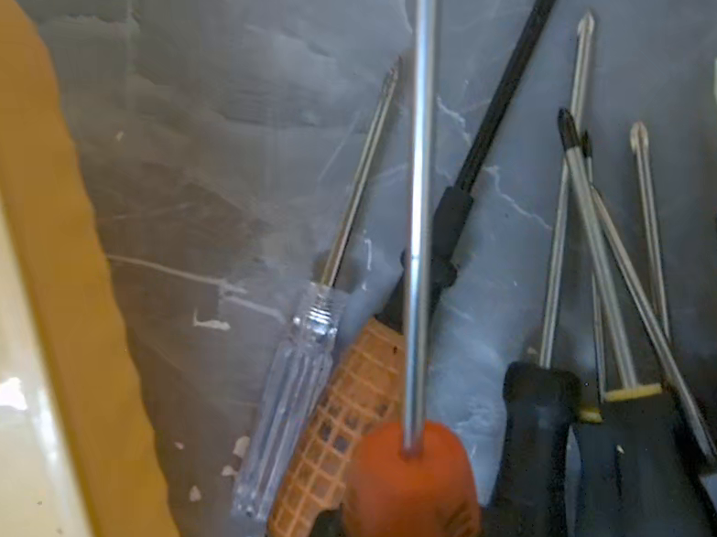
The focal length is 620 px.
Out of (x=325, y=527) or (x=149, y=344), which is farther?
(x=149, y=344)

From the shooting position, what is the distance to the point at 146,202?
0.213m

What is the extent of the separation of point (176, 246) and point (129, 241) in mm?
17

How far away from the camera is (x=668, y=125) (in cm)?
17.6

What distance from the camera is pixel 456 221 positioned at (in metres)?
0.183

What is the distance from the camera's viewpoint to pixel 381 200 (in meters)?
0.194

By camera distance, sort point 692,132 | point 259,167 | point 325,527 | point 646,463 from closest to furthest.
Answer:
1. point 325,527
2. point 646,463
3. point 692,132
4. point 259,167

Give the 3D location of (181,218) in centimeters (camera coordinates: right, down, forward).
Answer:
(-5.9, -1.7, 21.0)

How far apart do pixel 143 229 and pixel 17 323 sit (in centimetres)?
10.5

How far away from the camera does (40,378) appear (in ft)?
0.362

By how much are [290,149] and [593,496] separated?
129 millimetres

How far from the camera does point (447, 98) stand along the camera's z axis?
0.190 metres

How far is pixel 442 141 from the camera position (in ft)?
0.624

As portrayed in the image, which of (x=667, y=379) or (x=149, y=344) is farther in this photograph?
(x=149, y=344)

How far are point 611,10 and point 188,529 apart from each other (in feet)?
0.658

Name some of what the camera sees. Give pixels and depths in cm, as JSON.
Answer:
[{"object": "screwdriver", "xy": [410, 496], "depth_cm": 7.6}]

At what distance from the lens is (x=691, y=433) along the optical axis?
15.6 cm

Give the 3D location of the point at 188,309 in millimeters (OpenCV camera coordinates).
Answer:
(-55, 12, 209)
